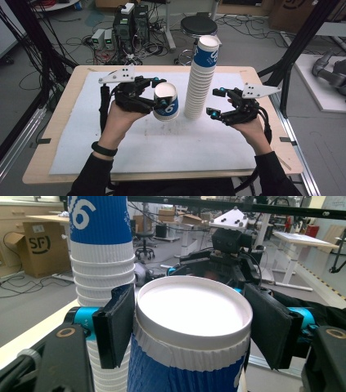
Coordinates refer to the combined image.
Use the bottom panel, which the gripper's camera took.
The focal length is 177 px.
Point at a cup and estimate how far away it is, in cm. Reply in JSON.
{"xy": [192, 306], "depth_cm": 9.1}
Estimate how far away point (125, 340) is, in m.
0.086
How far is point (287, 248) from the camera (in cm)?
265.8
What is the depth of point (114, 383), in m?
0.287
